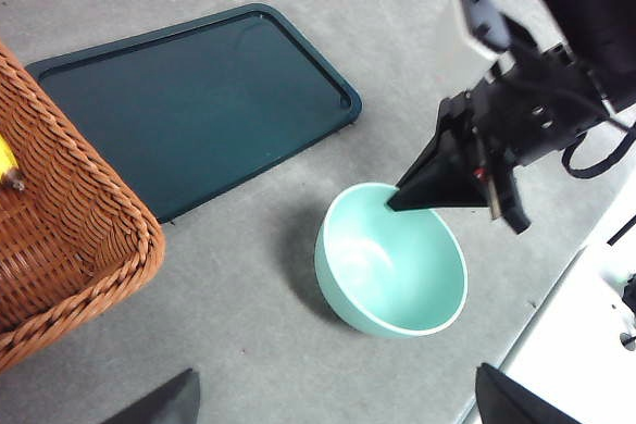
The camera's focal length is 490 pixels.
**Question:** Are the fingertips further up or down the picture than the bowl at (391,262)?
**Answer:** down

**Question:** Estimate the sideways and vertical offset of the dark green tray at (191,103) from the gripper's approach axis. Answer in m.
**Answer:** 0.128m left and 0.049m up

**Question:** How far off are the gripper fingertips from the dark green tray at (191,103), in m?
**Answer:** 0.367m

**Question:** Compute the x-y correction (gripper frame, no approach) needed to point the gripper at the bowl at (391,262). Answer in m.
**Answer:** 0.043m right and 0.075m down

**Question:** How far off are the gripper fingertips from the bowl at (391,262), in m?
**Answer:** 0.296m

